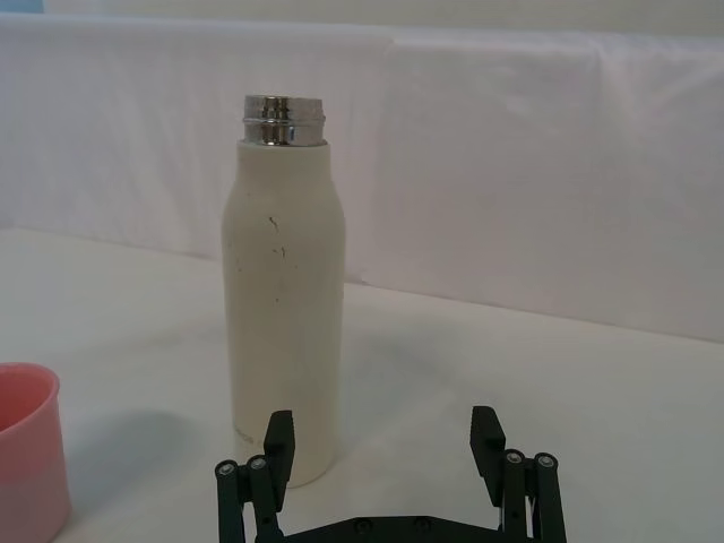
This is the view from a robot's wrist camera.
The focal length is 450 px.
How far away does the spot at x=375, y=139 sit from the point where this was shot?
500 mm.
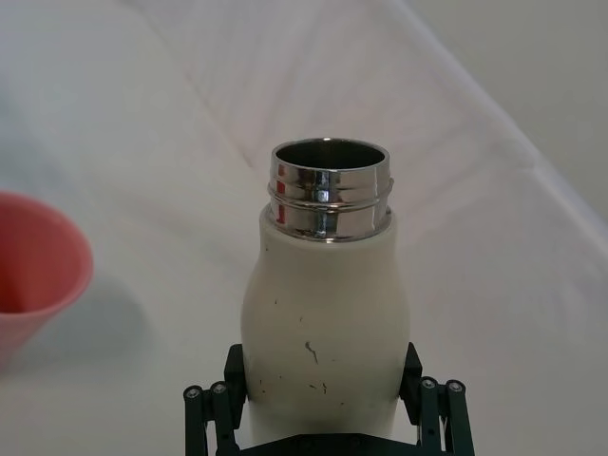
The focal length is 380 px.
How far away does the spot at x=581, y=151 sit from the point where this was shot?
437 mm.
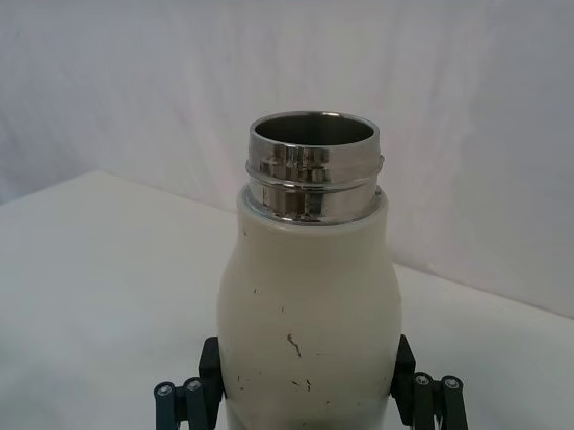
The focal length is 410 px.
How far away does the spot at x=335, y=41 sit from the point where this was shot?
391 mm.
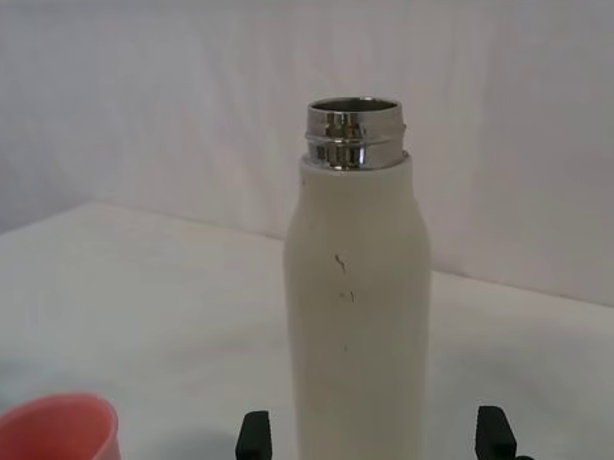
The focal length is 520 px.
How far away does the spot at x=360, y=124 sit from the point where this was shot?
198 mm.
